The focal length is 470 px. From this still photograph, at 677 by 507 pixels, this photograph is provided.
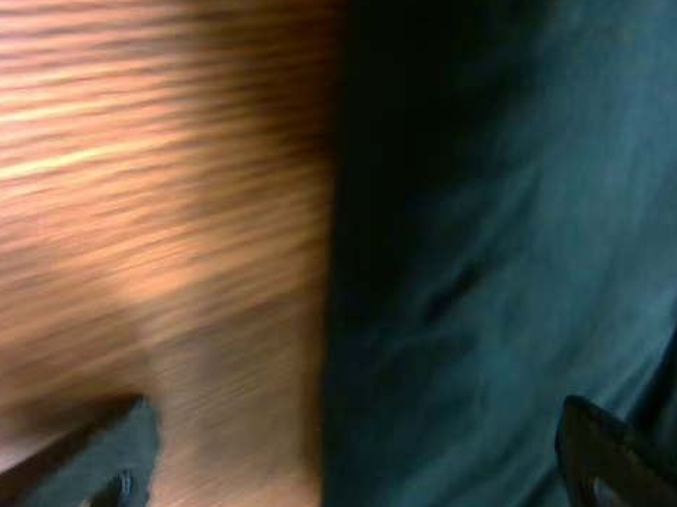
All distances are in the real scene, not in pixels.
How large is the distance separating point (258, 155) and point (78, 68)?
31 mm

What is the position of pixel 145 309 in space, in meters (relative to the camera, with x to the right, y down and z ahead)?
(-0.037, 0.011, 0.091)

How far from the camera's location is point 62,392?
8.9 centimetres

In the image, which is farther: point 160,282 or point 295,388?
point 295,388

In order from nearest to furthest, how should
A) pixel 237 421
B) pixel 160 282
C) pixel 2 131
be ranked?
pixel 2 131 < pixel 160 282 < pixel 237 421

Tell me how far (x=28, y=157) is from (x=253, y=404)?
0.074 meters

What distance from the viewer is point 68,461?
6.9 centimetres

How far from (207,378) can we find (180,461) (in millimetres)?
24

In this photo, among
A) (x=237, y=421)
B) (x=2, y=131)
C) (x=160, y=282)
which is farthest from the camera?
(x=237, y=421)

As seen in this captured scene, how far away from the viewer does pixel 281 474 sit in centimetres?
13.3

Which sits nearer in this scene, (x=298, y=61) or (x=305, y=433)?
(x=298, y=61)

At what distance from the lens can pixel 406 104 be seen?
0.097 metres

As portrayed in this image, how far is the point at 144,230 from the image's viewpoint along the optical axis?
0.084m

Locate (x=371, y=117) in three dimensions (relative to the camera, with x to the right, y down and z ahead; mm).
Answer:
(7, -28, 97)

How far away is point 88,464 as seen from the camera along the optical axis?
0.074m

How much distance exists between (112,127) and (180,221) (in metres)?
0.020

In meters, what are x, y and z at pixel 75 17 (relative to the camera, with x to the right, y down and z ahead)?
(-0.037, -0.033, 0.067)

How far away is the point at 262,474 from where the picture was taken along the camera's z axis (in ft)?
0.423

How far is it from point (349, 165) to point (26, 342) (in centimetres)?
6.8

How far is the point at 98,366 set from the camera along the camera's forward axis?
9.1cm

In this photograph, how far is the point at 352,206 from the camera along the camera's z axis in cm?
10.5

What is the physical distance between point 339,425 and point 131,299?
0.069m
